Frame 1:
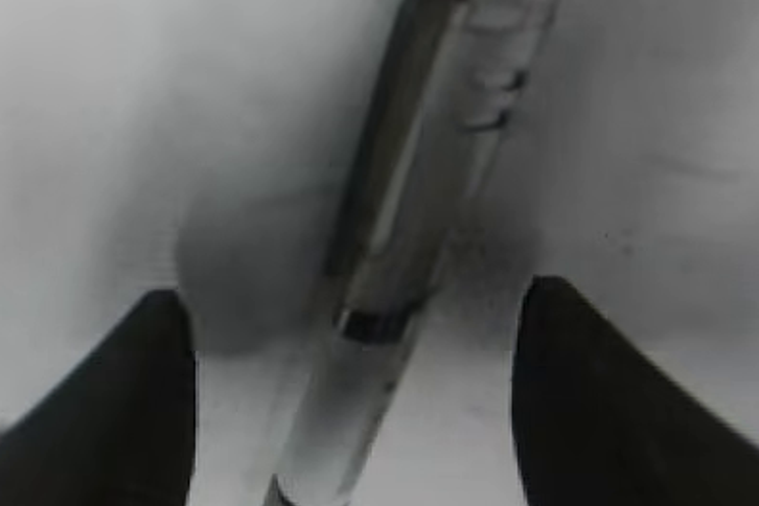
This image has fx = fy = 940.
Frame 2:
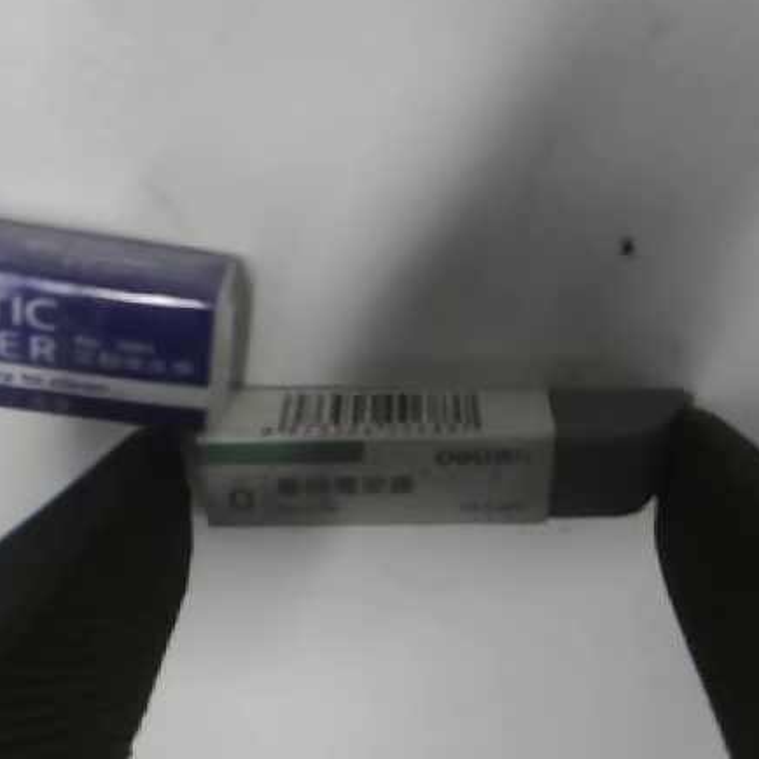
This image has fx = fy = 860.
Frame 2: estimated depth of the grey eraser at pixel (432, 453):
11.2 centimetres
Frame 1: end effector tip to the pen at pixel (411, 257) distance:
1.5 centimetres
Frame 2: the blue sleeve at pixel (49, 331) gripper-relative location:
Left 4.4 centimetres, up 3.0 centimetres, back 0.9 centimetres
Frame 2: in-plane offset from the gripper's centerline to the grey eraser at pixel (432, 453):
Right 0.1 centimetres, up 0.9 centimetres
